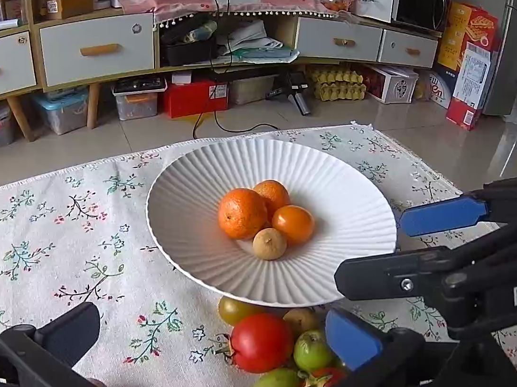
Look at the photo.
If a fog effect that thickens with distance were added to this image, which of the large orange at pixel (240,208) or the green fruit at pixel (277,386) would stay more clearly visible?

the green fruit

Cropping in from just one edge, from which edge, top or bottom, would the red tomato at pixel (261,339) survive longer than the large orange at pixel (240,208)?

top

